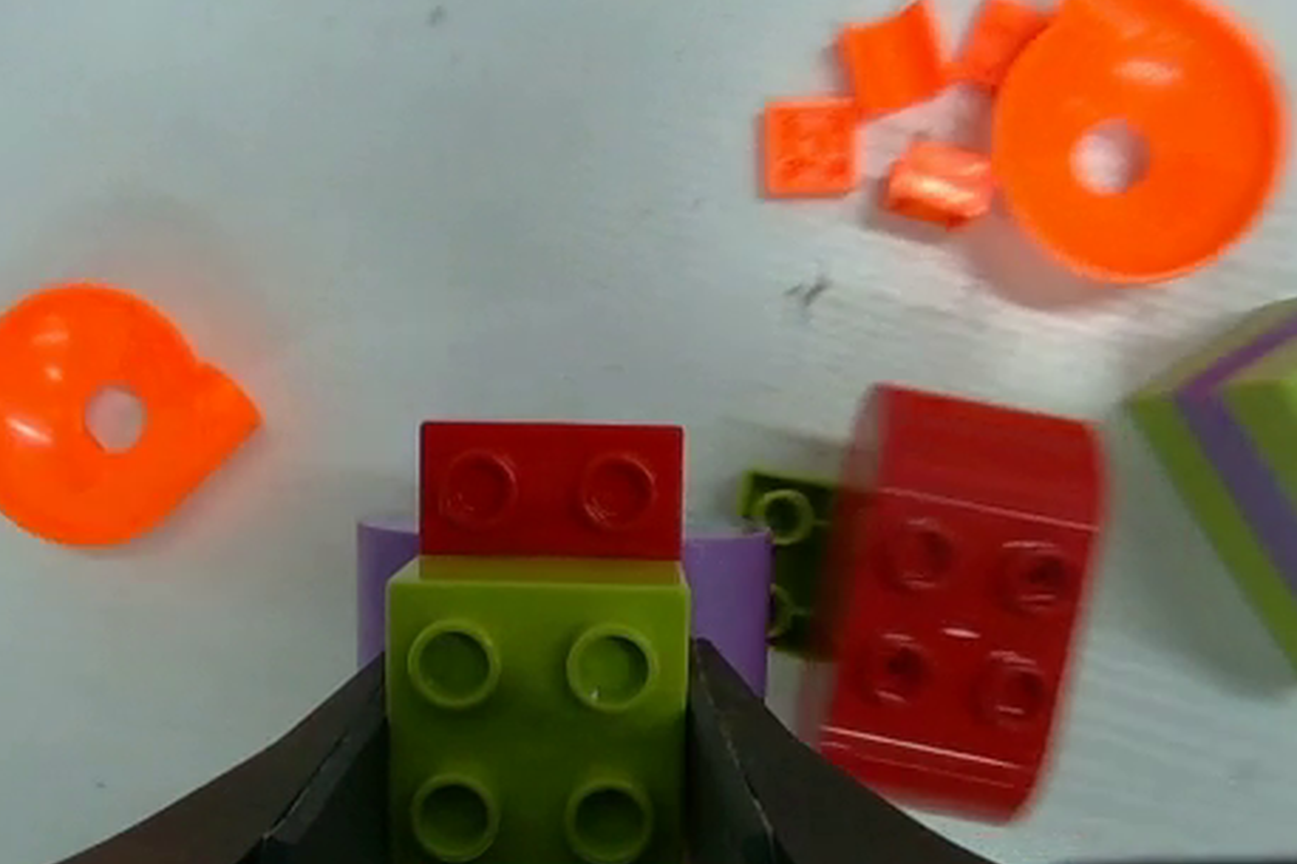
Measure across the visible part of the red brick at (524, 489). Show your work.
True size ≈ 3.1 cm
Edges: (419, 487), (680, 494)
Size in pixels = sqrt((680 - 419)^2 + (494 - 487)^2) = 261 px
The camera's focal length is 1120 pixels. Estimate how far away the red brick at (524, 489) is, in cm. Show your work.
Distance from the camera = focal length * true size / size in pixels = 1120 * 3.1 / 261 = 13.3 cm
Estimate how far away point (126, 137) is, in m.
0.216
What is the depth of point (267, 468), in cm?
21.8
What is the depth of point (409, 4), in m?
0.210
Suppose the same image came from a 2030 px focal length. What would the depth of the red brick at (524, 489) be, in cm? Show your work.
Distance from the camera = focal length * true size / size in pixels = 2030 * 3.1 / 261 = 24.1 cm
